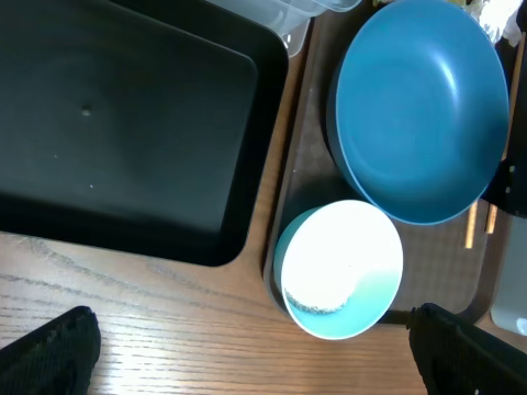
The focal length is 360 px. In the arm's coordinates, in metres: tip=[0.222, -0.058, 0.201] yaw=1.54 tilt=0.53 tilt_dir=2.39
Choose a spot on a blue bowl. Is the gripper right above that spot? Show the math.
Blue bowl: at (418, 114)
Going straight down, the gripper lands at: (157, 223)
Error right in the picture ≈ 0.260 m
Error up in the picture ≈ 0.104 m
Picture right, in the arm's axes = (cos(yaw), sin(yaw)) = (cos(1.54), sin(1.54)) = (0.031, 1.000)
Picture up, in the arm's axes = (-sin(yaw), cos(yaw)) = (-1.000, 0.031)
Move = error right * picture right + error up * picture up = 0.260 * (0.031, 1.000) + 0.104 * (-1.000, 0.031) = (-0.096, 0.263) m
Goal = tip + move = (0.222, -0.058) + (-0.096, 0.263) = (0.126, 0.205) m
Length of the move = sqrt((-0.096)^2 + 0.263^2) = 0.280 m
Lined up (within 0.02 m)? 0.280 >= 0.02, so no
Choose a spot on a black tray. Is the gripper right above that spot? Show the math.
Black tray: at (89, 105)
Going straight down, the gripper lands at: (157, 223)
Error right in the picture ≈ -0.050 m
Error up in the picture ≈ 0.092 m
Picture right, in the arm's axes = (cos(yaw), sin(yaw)) = (cos(1.54), sin(1.54)) = (0.031, 1.000)
Picture up, in the arm's axes = (-sin(yaw), cos(yaw)) = (-1.000, 0.031)
Move = error right * picture right + error up * picture up = -0.050 * (0.031, 1.000) + 0.092 * (-1.000, 0.031) = (-0.094, -0.047) m
Goal = tip + move = (0.222, -0.058) + (-0.094, -0.047) = (0.128, -0.105) m
Length of the move = sqrt((-0.094)^2 + (-0.047)^2) = 0.105 m
Lined up (within 0.02 m)? 0.105 >= 0.02, so no
